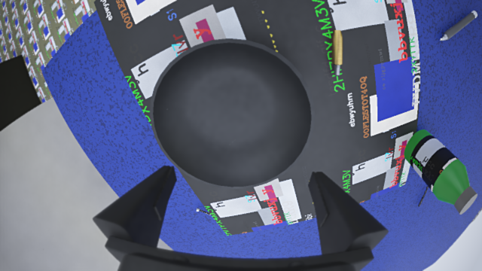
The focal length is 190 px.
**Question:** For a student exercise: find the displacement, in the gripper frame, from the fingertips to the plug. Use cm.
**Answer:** right 7.7 centimeters, up 5.8 centimeters, forward 8.5 centimeters

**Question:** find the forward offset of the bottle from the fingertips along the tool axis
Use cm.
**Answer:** 2.6 centimeters

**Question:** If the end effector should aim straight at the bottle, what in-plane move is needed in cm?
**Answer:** right 21.6 centimeters, down 3.0 centimeters

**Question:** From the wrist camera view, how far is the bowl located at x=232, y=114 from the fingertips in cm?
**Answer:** 9.0 centimeters

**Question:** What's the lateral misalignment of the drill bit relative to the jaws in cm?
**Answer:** right 34.8 centimeters

